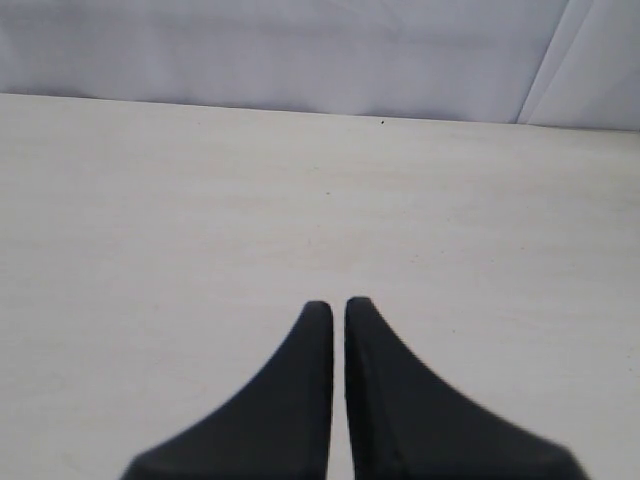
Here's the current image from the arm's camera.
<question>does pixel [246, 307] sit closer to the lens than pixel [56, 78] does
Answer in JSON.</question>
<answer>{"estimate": true}</answer>
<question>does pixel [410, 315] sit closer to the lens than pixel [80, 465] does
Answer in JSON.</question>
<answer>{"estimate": false}</answer>
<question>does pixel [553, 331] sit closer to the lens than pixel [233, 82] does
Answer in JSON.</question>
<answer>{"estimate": true}</answer>
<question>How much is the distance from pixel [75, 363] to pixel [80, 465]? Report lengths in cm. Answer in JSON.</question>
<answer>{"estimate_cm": 7.3}</answer>
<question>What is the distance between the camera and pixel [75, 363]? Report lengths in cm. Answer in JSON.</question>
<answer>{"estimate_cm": 32.6}</answer>
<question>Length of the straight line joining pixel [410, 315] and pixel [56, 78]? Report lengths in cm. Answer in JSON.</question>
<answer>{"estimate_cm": 58.8}</answer>
